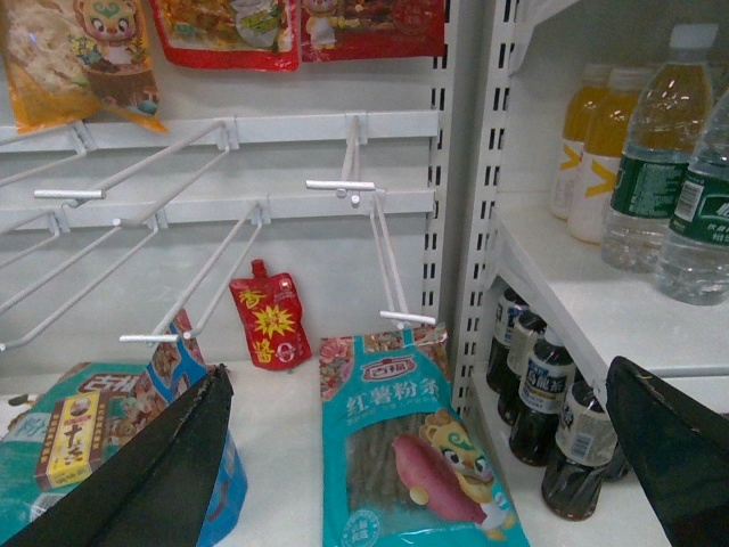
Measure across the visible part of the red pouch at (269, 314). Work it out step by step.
Real size ≈ 9.0 cm
Endpoints: (243, 323), (300, 305)
Size in pixels = √((300 − 243)² + (323 − 305)²) = 60 px
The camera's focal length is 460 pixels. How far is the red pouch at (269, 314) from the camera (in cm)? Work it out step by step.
Distance = focal length × real size ÷ size in pixels = 460 × 9.0 ÷ 60 = 69.0 cm
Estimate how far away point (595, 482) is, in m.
0.508
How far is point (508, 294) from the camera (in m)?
0.664
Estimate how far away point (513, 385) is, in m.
0.647
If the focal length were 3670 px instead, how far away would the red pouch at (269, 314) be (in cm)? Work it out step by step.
Distance = focal length × real size ÷ size in pixels = 3670 × 9.0 ÷ 60 = 550.5 cm
